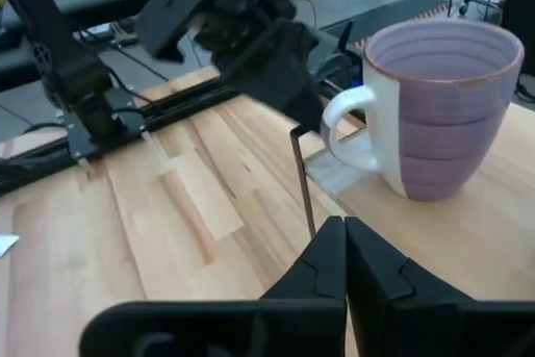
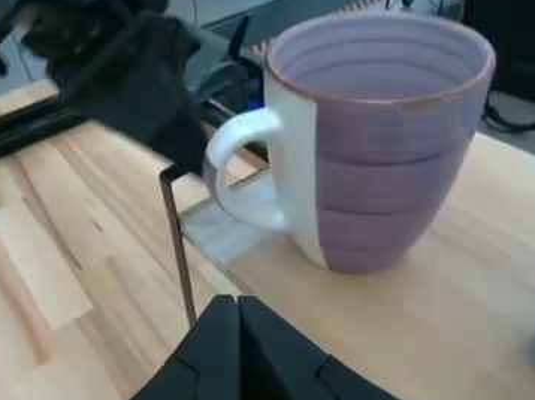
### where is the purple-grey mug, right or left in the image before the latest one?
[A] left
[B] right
[B]

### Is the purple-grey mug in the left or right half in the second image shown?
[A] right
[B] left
[A]

